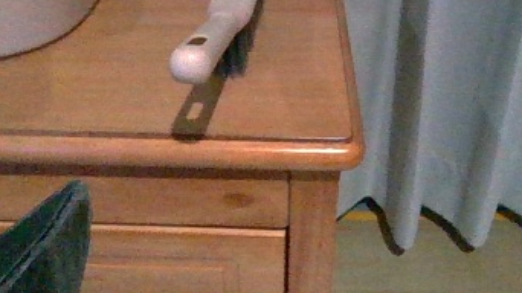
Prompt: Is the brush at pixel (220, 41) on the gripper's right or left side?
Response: left

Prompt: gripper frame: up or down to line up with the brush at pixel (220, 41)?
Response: down

